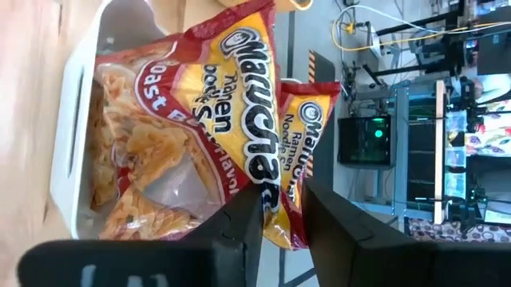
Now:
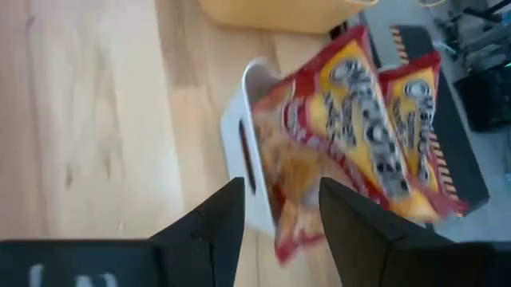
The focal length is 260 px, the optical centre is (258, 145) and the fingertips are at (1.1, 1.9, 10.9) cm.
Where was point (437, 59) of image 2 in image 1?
[337, 90]
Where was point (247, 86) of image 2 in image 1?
[104, 21]
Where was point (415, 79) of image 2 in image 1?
[313, 102]
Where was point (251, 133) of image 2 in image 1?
[88, 89]
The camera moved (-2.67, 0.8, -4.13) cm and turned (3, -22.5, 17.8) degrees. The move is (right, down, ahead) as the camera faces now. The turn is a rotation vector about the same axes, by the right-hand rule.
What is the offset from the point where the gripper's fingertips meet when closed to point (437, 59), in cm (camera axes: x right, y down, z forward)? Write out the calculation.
Same point in image 1: (337, 90)
Lens distortion: small
With the camera's turn undone = (337, 90) rotated by (-3, 22.5, -17.8) degrees = (442, 50)
Disparity in y = 50 - 59 = -9 px, too small to triangulate
Depth by eye ≈ 24.6 cm
Right of the camera ≈ 17.3 cm
Down from the camera ≈ -8.2 cm
From the fingertips = (right, down, depth) - fingertips = (17.3, -8.2, 24.6) - (1.1, 1.9, 10.9) = (16.2, -10.1, 13.7) cm
Would closing now pinch that exact spot? no
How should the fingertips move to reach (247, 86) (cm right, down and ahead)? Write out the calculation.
Same point in image 1: (104, 21)
Lens distortion: small
With the camera's turn undone = (104, 21) rotated by (-3, 22.5, -17.8) degrees = (199, 84)
Disparity in x = 199 - 247 = -48 px
Pixels from centre = 199 - 258 = -59 px
Depth = (focal length * move right - pixels from centre * move ahead) / disparity = (260 * (-2.67) - (-59) * (-4.13)) / (-48) = (-694.2 - 243.67) / (-48) = -937.87 / (-48) = 19.5 cm
Right of the camera = (x - centre x) * depth / focal length = (247 - 258) * 19.5 / 260 = -0.8 cm
Down from the camera = (y - centre y) * depth / focal length = (86 - 145) * 19.5 / 260 = -4.4 cm
From the fingertips = (right, down, depth) - fingertips = (-0.8, -4.4, 19.5) - (1.1, 1.9, 10.9) = (-1.9, -6.3, 8.6) cm
Would closing now pinch that exact spot? no
